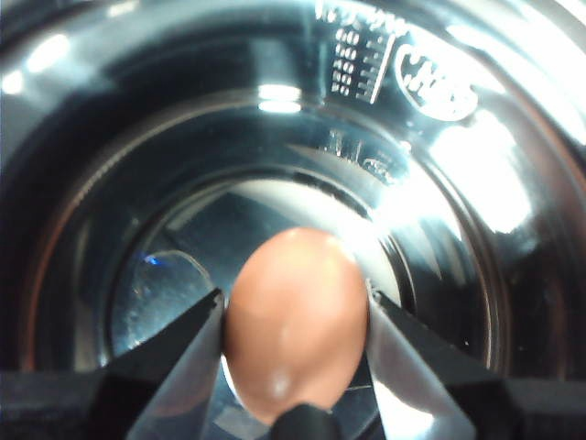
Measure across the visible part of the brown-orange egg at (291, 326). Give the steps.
Real size ≈ 4.0 cm
Endpoints: (225, 322), (366, 331)
Apparent size = √((366 − 225)² + (331 − 322)²) = 141 px
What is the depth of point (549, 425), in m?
0.055
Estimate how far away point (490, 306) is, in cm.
14.6
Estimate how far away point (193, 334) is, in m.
0.097
